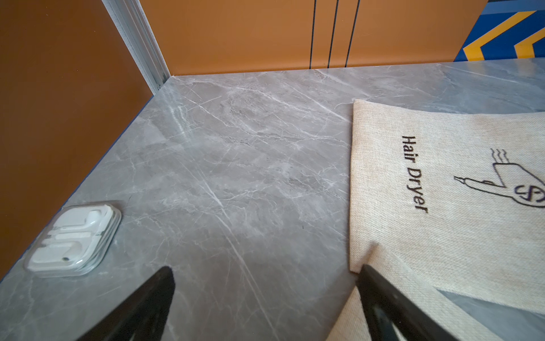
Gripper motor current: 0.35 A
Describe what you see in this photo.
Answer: A grey marbled surface is bordered by orange panels at the left and back. A small white object with rounded corners lies on the left, and beige fabric printed with "Hair Dryer" and a line drawing of a dryer lies on the right. Two dark, blurry gripper fingers show at the bottom edge.
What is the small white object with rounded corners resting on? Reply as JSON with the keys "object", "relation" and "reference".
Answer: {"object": "small white object with rounded corners", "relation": "on", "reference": "grey marbled surface"}
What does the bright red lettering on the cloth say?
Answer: The lettering is black; it says "Hair Dryer".
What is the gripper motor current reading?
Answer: 0.35 A
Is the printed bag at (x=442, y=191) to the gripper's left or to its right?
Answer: Right.
